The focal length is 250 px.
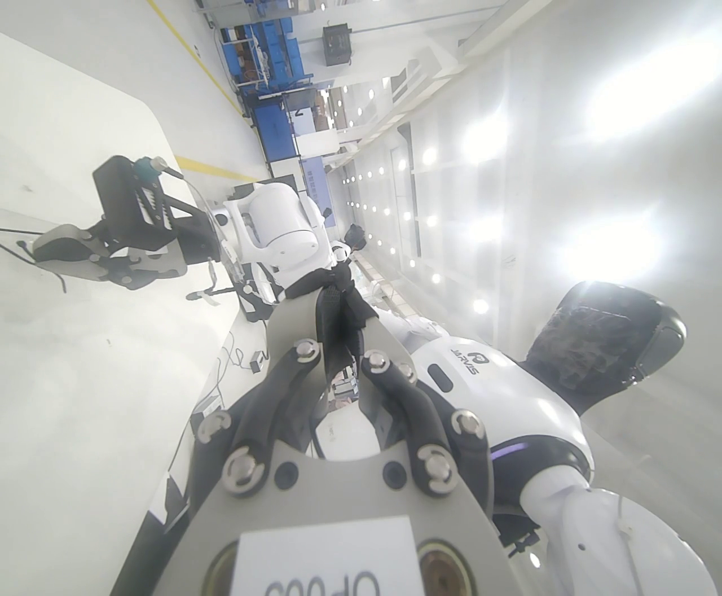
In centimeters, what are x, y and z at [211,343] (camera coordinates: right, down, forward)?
(-34.4, 12.2, 64.0)

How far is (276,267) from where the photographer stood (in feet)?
1.235

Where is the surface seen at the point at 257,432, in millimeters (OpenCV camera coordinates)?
(-24, 37, 69)

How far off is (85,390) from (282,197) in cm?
34.8

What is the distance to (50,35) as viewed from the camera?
1226mm

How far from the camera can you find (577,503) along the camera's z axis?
30.9 cm

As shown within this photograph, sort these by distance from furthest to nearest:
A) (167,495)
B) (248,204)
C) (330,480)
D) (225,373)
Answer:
(225,373) → (167,495) → (248,204) → (330,480)

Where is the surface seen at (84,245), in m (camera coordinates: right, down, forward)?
(-0.261, -0.050, 0.250)

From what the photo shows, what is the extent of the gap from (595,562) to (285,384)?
1.419 ft

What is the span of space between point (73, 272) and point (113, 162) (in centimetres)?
13.8

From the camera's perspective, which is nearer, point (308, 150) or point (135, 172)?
point (135, 172)

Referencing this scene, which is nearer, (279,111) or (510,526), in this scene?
(510,526)

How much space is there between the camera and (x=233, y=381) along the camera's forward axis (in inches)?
83.38

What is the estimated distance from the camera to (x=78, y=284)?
34.0 cm

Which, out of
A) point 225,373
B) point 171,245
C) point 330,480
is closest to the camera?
point 330,480

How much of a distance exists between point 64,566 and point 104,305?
0.961 feet

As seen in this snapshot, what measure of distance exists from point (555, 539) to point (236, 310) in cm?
86.1

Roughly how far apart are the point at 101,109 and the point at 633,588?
99.6 cm

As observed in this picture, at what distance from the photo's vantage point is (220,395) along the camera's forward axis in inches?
72.14

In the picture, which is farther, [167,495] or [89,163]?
[167,495]

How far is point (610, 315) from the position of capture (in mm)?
449

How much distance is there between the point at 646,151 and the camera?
250.9 cm

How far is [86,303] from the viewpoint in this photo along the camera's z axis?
345 mm
